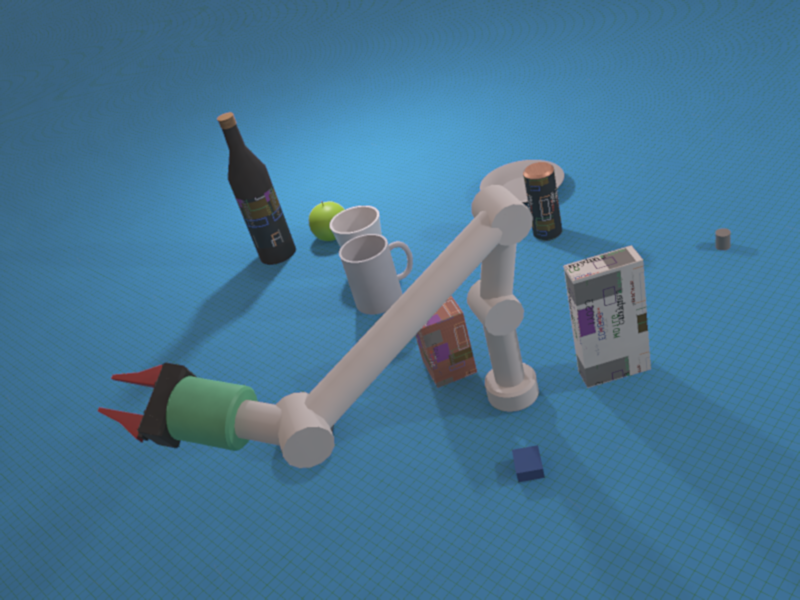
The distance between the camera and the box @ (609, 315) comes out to 3.5 ft.
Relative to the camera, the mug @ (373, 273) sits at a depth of 4.4 ft.
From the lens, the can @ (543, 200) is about 4.6 ft away.
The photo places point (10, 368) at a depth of 5.0 ft.
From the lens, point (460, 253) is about 3.1 ft away.
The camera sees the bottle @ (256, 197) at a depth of 5.0 ft.
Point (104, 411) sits 3.1 ft from the camera.
